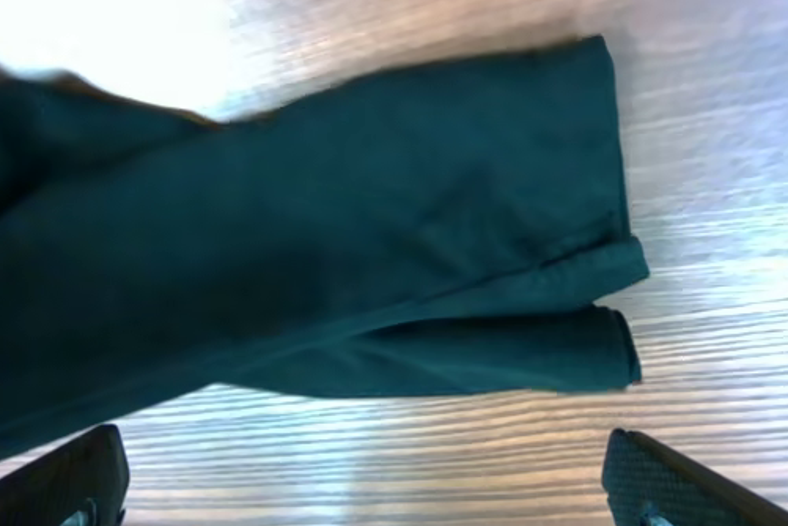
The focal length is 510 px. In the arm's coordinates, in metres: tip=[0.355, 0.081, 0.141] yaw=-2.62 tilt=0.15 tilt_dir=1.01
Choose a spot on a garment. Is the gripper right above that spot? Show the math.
Garment: pixel (365, 244)
Going straight down, the gripper lands at: (421, 188)
Gap right in the image ≈ -0.024 m
Gap up in the image ≈ -0.028 m
Image right, in the arm's axes = (cos(yaw), sin(yaw)) = (cos(-2.62), sin(-2.62)) = (-0.867, -0.498)
Image up, in the arm's axes = (-sin(yaw), cos(yaw)) = (0.498, -0.867)
Move = gap right * image right + gap up * image up = -0.024 * (-0.867, -0.498) + (-0.028) * (0.498, -0.867) = (0.007, 0.036) m
Target = tip + move = (0.355, 0.081) + (0.007, 0.036) = (0.362, 0.117) m
Distance to move = sqrt(0.007^2 + 0.036^2) = 0.037 m
Lined up (within 0.02 m)? 0.037 >= 0.02, so no
